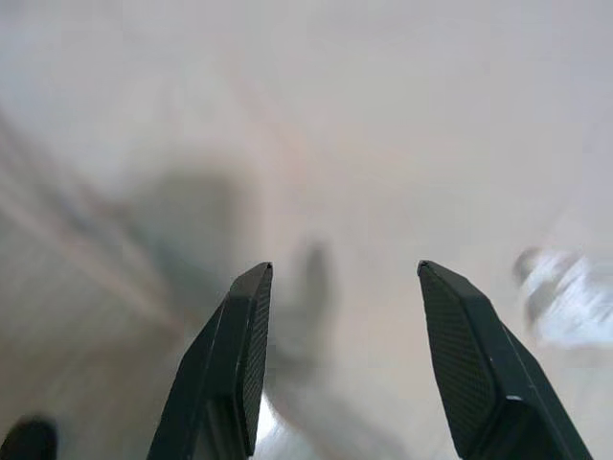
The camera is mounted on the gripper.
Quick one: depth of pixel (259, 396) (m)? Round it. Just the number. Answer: 0.08
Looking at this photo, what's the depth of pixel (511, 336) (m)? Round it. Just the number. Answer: 0.08
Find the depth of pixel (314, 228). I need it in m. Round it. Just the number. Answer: 0.22
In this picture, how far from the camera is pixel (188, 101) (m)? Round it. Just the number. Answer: 0.23
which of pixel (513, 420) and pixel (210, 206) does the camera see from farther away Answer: pixel (210, 206)
